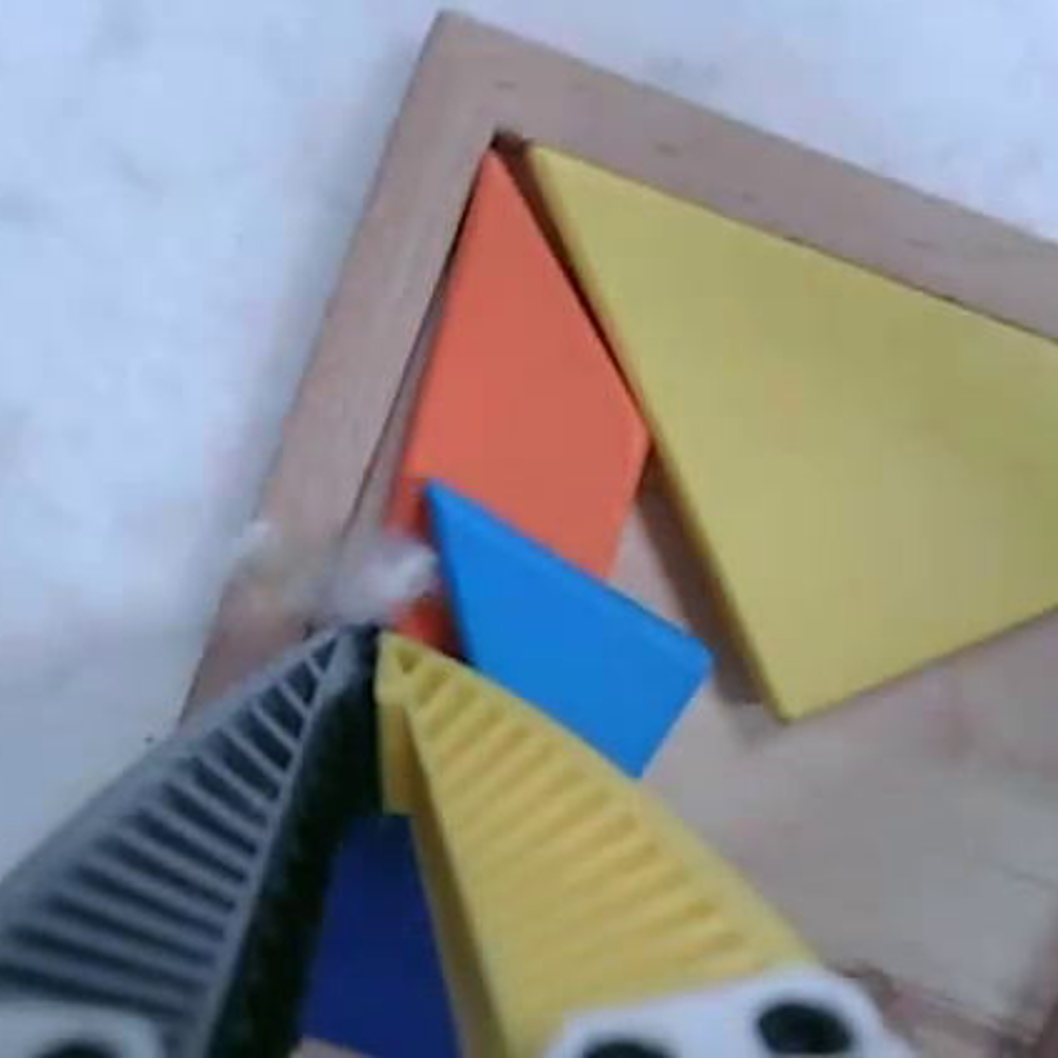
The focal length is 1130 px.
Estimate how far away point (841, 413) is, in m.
0.12
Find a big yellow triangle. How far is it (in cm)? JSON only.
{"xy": [906, 471], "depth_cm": 12.0}
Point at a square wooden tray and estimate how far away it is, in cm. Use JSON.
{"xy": [1001, 839], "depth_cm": 13.2}
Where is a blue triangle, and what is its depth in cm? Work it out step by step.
Pixel: (546, 631)
Endpoints: (441, 559), (677, 716)
Size in the image = √((677 - 441)² + (716 - 559)²) = 283 px
Actual size ≈ 2.9 cm
Depth = focal length · actual size / size in the image = 1130 · 2.9 / 283 = 11.6 cm
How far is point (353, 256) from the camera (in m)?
0.12
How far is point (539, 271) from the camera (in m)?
0.12
